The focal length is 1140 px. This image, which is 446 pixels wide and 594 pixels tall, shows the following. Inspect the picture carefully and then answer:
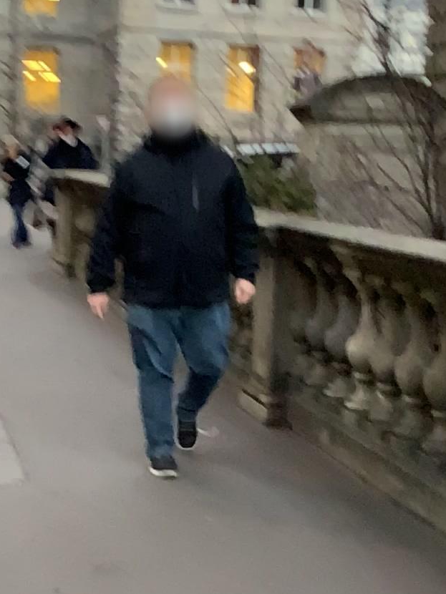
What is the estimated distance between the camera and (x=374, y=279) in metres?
4.94

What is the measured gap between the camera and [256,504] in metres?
4.61

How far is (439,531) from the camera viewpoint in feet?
13.9

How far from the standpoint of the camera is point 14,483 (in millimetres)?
4828

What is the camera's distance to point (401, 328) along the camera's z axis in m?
4.72

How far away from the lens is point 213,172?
16.3 ft

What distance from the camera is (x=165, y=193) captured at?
4.89 meters

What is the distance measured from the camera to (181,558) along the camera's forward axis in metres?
3.95

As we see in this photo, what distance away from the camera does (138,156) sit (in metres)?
4.93
